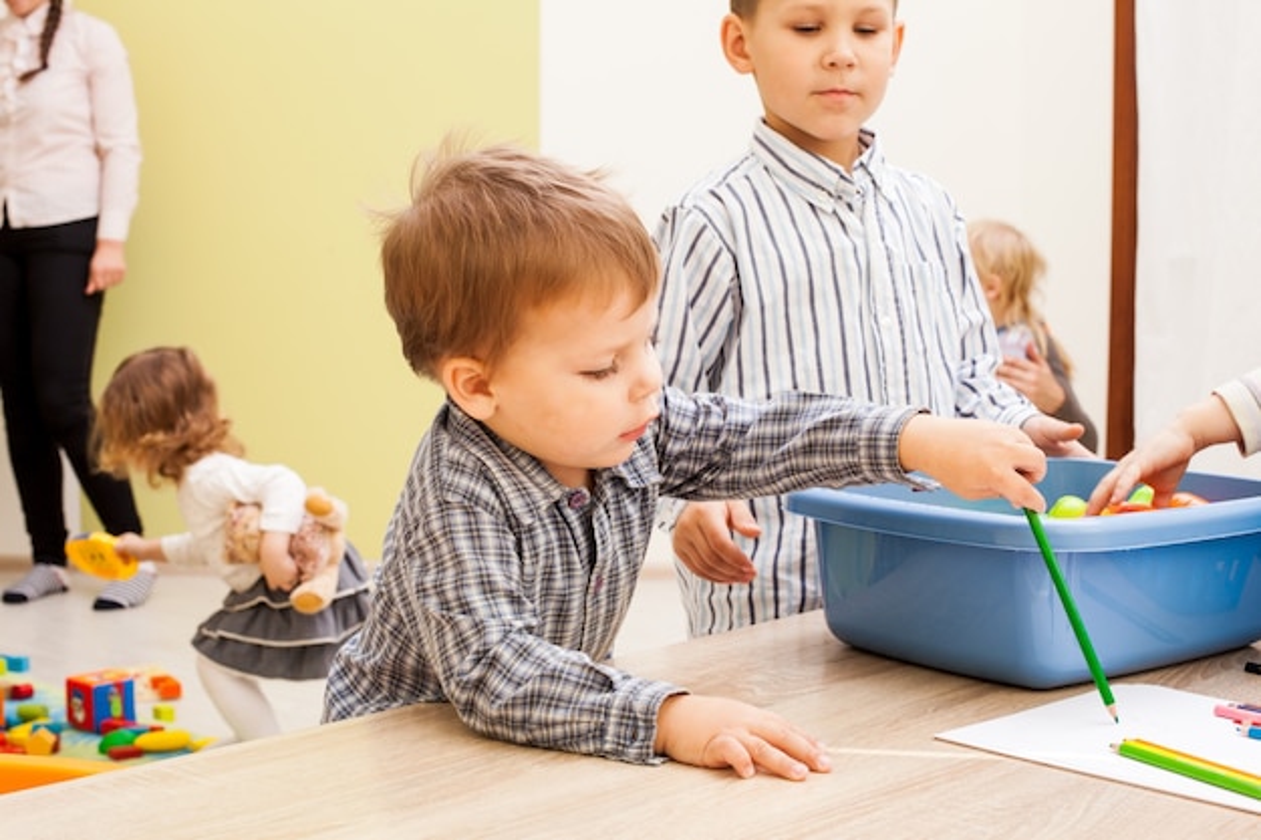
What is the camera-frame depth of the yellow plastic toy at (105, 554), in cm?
263.5
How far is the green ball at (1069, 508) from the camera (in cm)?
107.2
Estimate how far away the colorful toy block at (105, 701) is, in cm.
261.3
